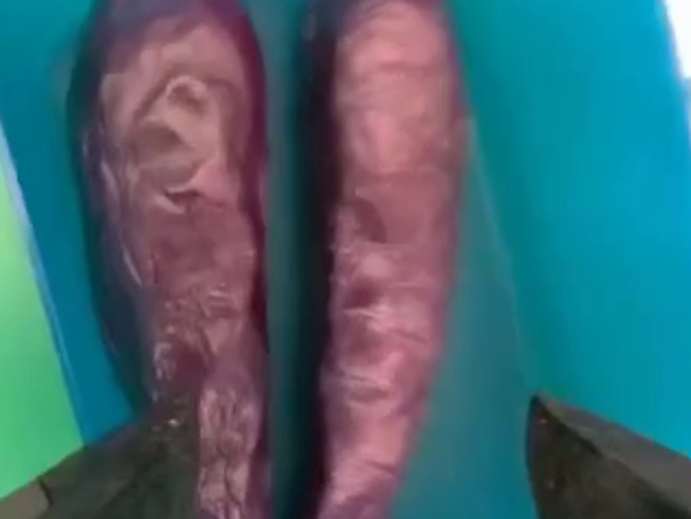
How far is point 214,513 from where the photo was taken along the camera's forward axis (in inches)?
5.02

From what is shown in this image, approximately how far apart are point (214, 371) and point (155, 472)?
0.050m

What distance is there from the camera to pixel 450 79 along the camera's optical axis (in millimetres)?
149

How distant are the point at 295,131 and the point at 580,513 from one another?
0.370 feet

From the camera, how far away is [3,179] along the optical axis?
0.505ft

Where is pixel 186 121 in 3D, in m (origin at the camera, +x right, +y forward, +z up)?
(-0.030, 0.130, 0.026)

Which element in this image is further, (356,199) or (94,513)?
(356,199)

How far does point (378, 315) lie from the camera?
0.144 m

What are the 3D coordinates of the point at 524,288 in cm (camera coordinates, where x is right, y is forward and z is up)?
(4.4, 18.2, -0.8)

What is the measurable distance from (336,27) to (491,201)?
0.063m

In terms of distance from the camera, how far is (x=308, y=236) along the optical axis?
161 mm

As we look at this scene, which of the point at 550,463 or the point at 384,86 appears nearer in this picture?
the point at 550,463

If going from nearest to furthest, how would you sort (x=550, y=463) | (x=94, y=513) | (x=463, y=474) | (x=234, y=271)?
(x=94, y=513) < (x=550, y=463) < (x=234, y=271) < (x=463, y=474)

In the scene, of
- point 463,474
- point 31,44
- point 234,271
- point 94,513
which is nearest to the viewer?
point 94,513

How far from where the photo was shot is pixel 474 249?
18.3cm

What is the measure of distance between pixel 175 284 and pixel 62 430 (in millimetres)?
54

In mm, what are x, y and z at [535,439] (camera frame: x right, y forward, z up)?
(25, 95, -24)

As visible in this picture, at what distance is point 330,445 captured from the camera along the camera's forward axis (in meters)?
0.145

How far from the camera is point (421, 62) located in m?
0.146

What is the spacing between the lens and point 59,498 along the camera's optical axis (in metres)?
0.067

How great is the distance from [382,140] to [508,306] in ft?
0.210

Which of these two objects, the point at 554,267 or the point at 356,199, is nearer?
the point at 356,199

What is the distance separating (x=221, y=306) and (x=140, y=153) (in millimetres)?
32
